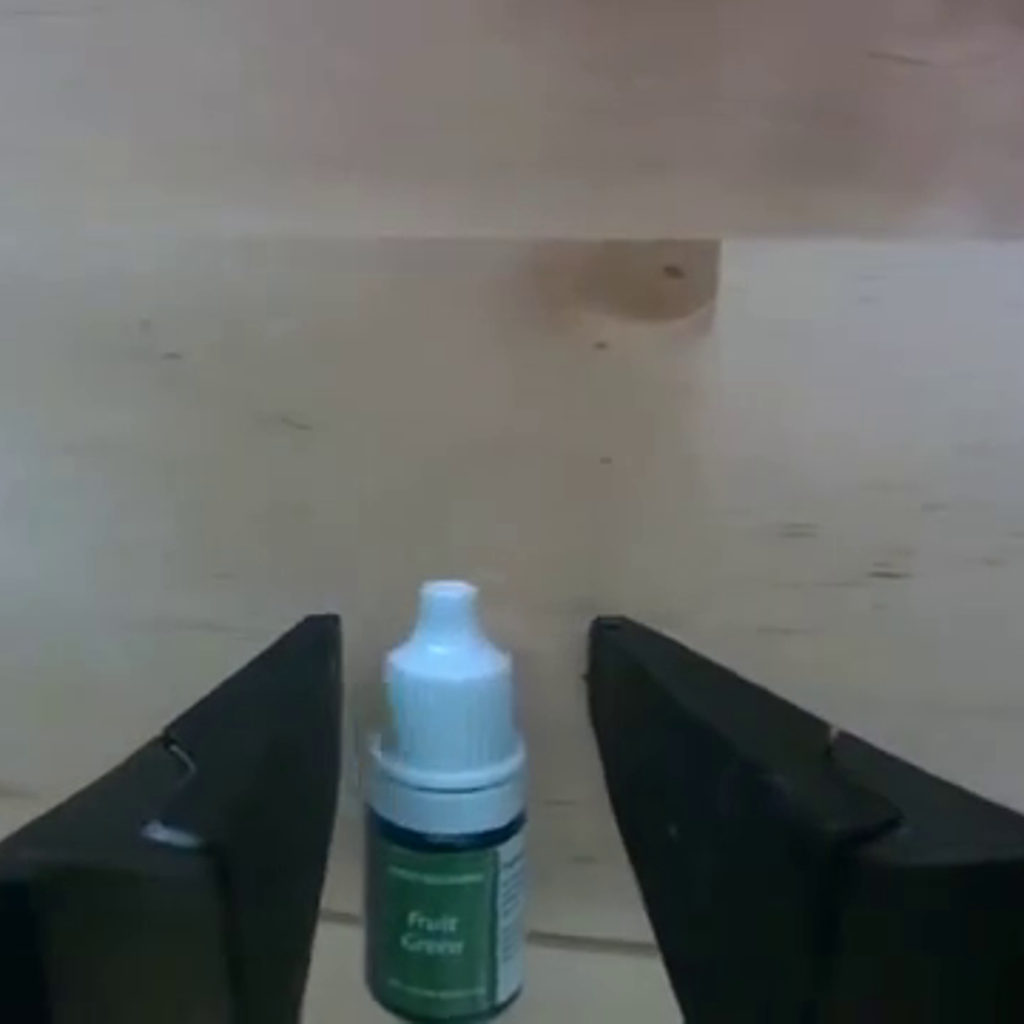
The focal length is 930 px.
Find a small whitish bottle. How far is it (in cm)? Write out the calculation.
Location: (445, 780)
Opposite edges: (368, 802), (524, 802)
Apparent size = 524 - 368 = 156 px
Real size: about 1.7 cm
Distance from the camera = focal length * real size / apparent size = 930 * 1.7 / 156 = 10.1 cm
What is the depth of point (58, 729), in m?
0.122
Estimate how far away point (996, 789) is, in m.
0.104
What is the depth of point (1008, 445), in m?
0.098
